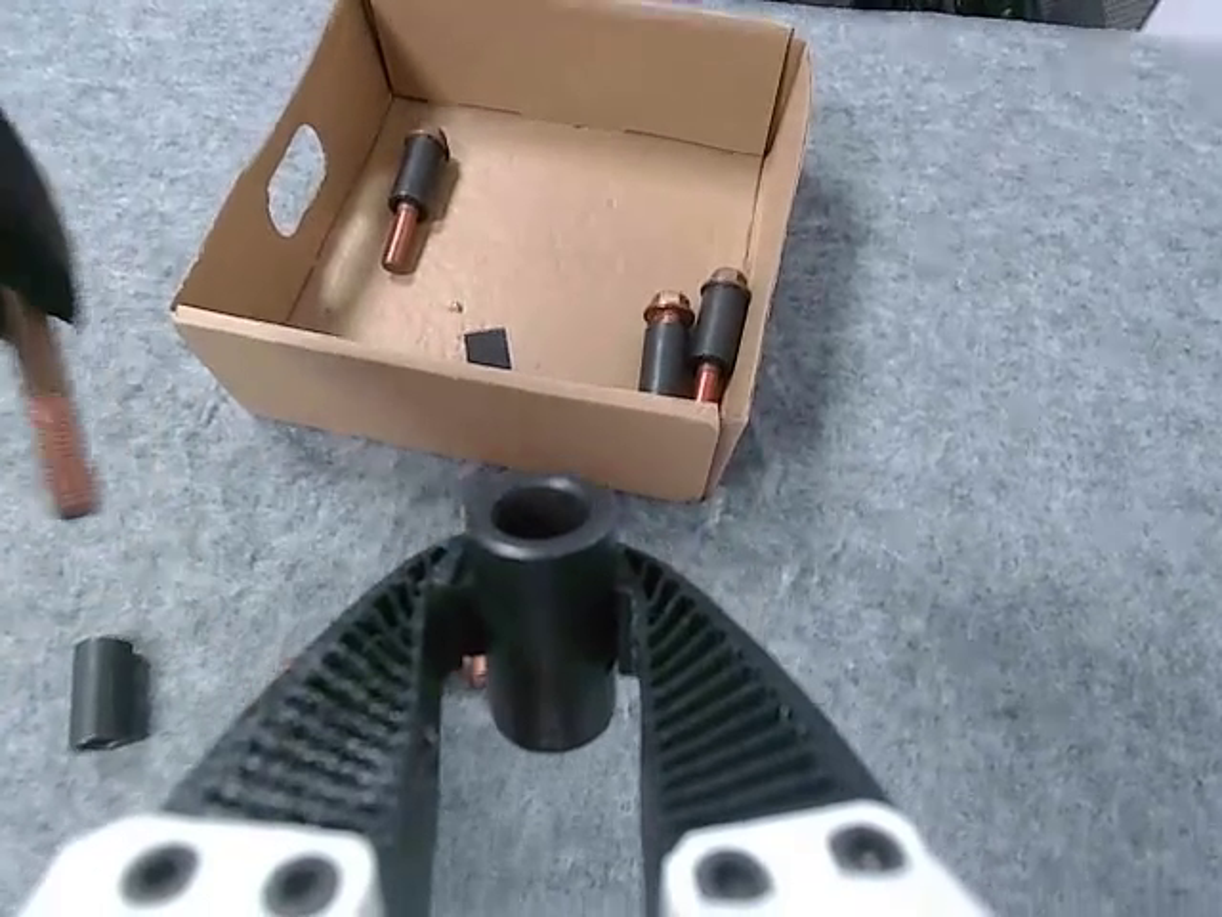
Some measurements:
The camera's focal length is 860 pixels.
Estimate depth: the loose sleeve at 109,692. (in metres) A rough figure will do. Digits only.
0.28

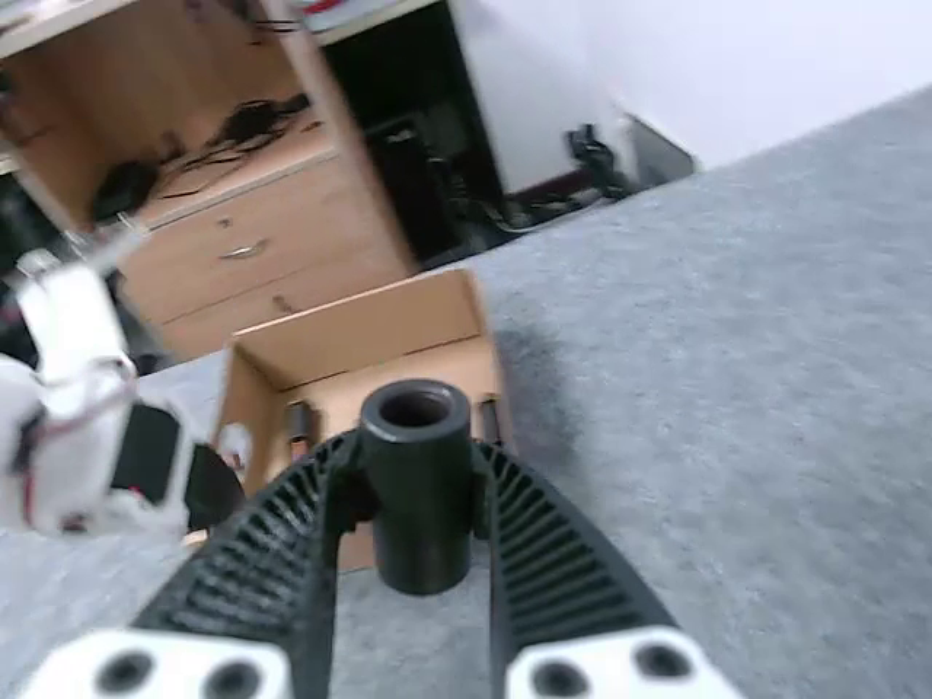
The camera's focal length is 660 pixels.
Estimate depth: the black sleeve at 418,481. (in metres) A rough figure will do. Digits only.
0.11

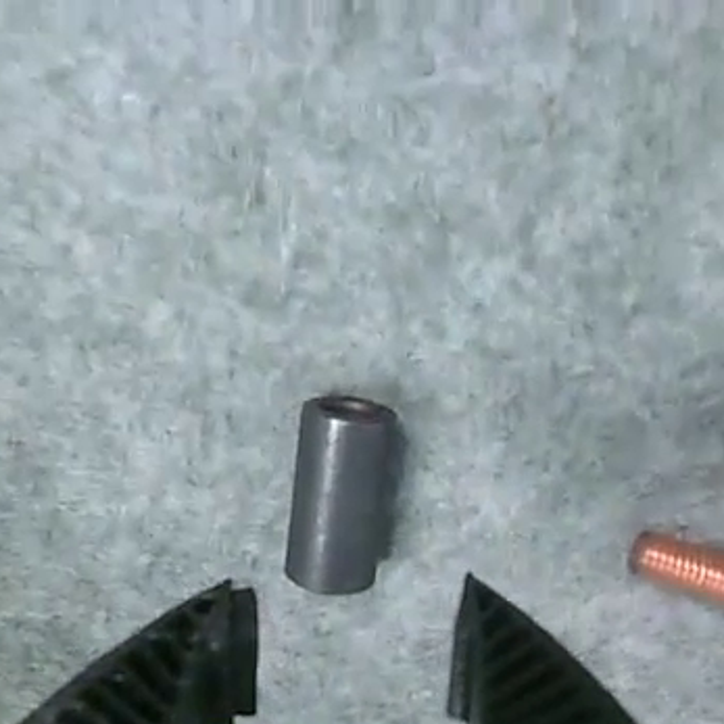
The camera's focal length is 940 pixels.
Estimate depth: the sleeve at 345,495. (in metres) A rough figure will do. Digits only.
0.17

